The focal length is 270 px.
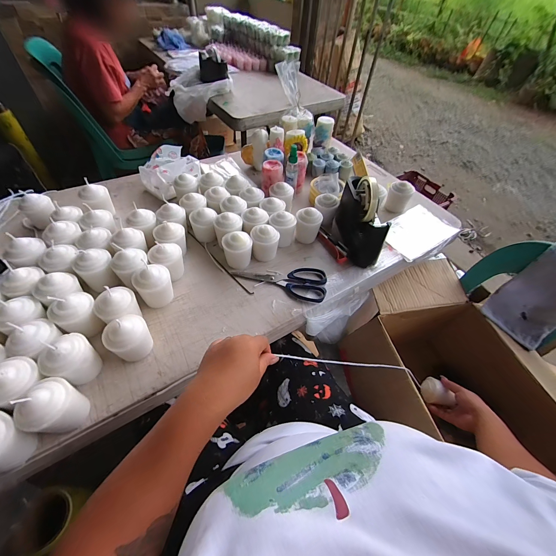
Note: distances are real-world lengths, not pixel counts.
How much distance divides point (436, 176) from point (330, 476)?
8.693ft

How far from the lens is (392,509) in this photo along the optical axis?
20.7 cm

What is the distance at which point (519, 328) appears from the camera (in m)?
0.639

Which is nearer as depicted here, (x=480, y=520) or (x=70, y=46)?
(x=480, y=520)

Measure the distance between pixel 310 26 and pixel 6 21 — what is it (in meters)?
1.928

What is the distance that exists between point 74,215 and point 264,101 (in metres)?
0.951

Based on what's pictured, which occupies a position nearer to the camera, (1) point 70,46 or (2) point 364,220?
(2) point 364,220

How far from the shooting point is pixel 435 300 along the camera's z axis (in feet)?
2.192

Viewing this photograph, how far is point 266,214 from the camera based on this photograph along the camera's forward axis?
22.28 inches

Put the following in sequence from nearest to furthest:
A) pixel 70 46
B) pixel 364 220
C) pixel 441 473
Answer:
pixel 441 473, pixel 364 220, pixel 70 46

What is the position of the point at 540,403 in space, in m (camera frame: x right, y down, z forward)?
(0.545, 0.261, 0.556)

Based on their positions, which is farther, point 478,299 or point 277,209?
point 478,299

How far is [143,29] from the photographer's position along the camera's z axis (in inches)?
62.01

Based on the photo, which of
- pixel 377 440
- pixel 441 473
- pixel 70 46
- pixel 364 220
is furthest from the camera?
pixel 70 46

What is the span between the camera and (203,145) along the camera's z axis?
153.9 cm

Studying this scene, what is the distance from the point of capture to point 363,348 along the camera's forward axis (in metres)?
0.621

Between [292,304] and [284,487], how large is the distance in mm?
296

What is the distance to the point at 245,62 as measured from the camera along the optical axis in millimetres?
1360

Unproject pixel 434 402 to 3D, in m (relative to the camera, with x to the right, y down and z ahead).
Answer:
(0.367, 0.291, 0.627)

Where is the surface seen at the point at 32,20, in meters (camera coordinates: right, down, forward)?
(-1.266, -1.328, 1.384)

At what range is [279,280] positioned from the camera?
52.3cm

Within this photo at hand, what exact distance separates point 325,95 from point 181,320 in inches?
52.08

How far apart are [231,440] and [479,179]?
2.791 meters
